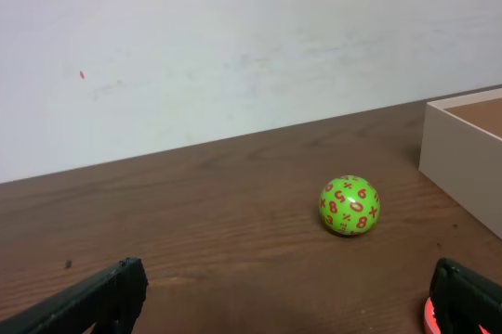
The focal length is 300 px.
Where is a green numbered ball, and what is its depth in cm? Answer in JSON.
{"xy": [350, 199], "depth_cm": 30.9}
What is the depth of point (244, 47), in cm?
53.7
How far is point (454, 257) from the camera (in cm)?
30.0
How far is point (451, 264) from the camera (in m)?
0.085
